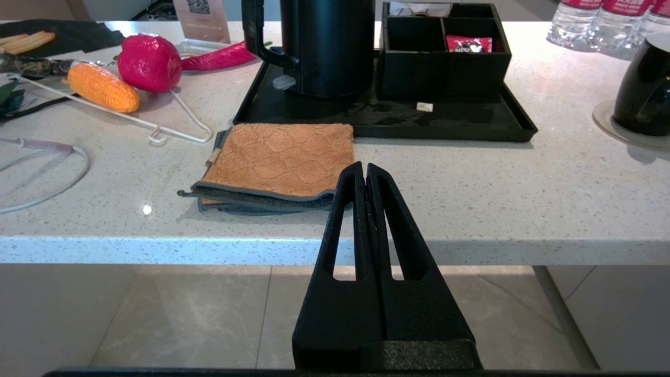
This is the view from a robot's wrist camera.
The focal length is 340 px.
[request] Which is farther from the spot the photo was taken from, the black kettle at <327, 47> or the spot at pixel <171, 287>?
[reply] spot at pixel <171, 287>
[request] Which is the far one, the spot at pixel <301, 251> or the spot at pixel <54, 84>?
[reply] spot at pixel <54, 84>
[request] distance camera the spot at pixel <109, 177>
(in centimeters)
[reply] 35.1
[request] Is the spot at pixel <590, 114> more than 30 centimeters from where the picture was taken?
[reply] yes
